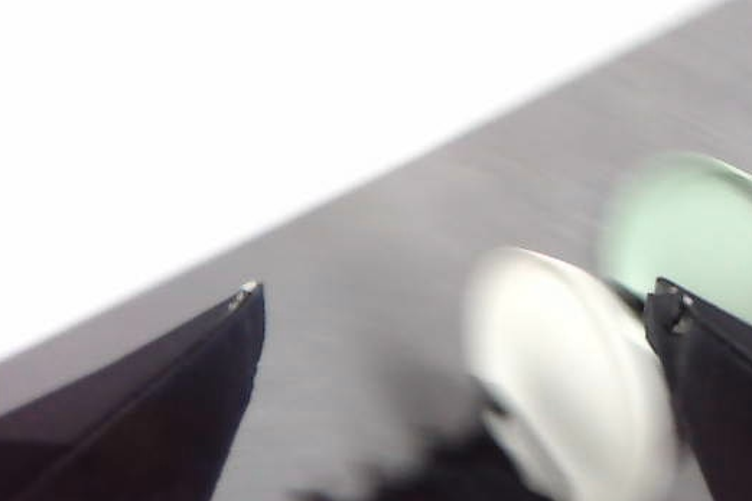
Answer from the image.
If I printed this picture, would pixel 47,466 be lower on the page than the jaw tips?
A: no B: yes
B
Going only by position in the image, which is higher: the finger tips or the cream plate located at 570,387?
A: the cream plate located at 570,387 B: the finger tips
B
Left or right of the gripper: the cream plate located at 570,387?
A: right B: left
A
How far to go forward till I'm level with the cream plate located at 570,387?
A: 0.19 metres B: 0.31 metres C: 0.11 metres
B
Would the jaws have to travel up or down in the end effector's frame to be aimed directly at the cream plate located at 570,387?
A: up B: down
B
